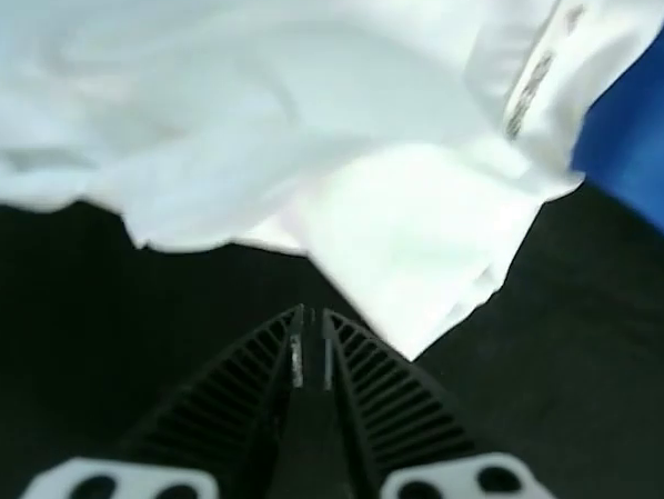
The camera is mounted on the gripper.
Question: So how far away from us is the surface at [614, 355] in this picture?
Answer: about 8 in

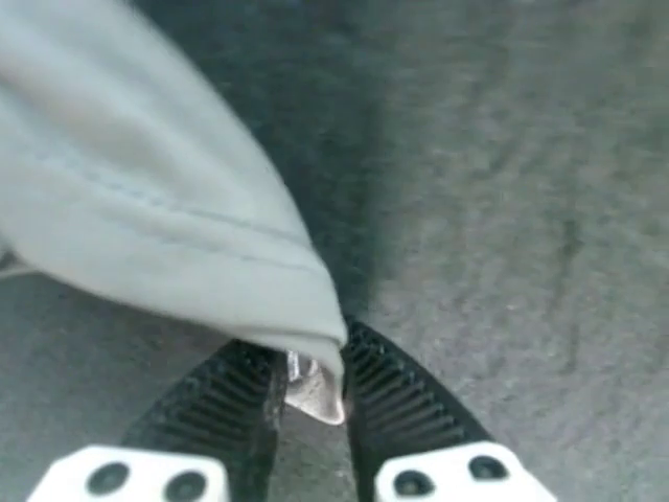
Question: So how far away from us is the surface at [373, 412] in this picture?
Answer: about 4 in

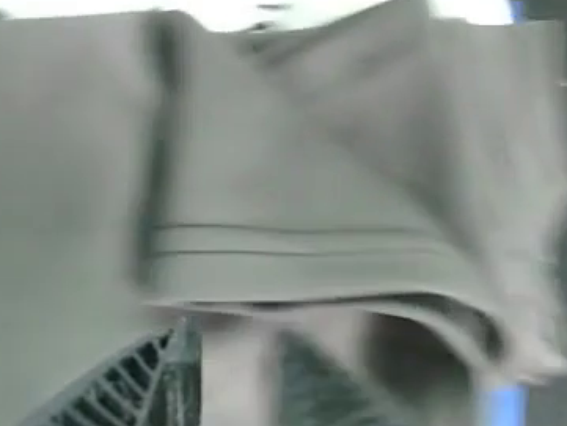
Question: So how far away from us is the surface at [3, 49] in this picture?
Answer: about 8 in

